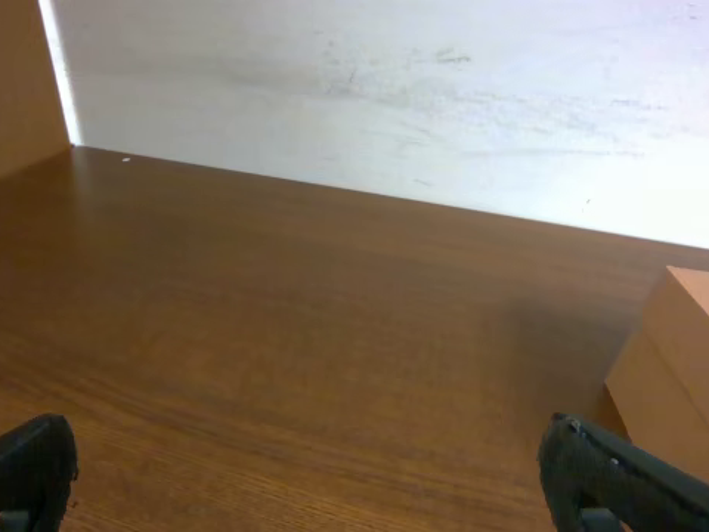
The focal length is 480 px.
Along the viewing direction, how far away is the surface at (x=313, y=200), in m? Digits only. 0.598
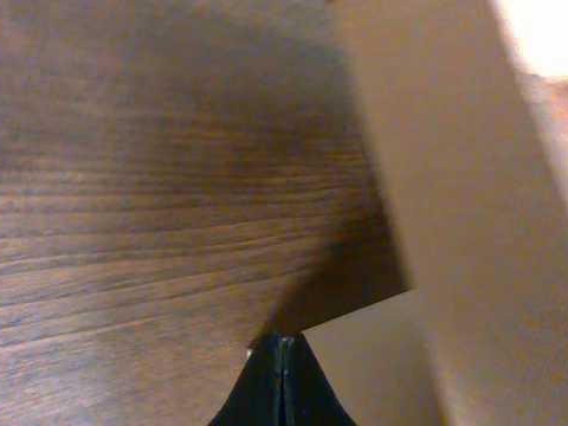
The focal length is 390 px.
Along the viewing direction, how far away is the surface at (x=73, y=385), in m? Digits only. 0.123
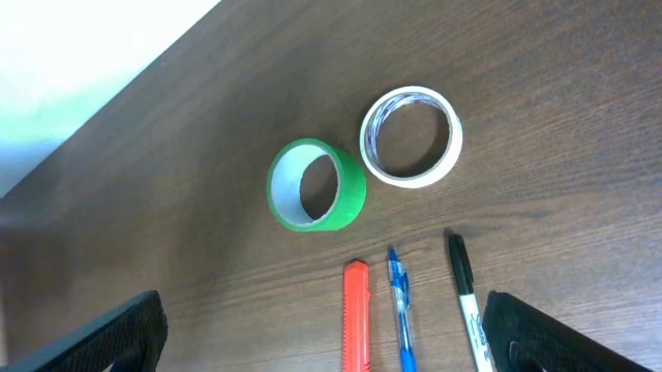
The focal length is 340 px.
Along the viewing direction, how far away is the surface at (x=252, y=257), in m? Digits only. 0.409
